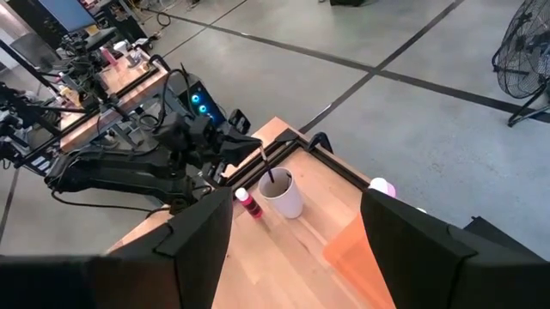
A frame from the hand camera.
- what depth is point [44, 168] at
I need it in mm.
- 1707 millimeters or so.
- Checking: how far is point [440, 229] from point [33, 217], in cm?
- Straight line: 383.7 centimeters.
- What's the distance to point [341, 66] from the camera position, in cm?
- Roughly 255.4 centimeters.
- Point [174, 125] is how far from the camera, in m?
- Roughly 0.569 meters from the viewpoint.
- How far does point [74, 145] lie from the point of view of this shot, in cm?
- It's 165.7 centimeters away.
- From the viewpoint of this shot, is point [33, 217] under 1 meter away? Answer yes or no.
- no
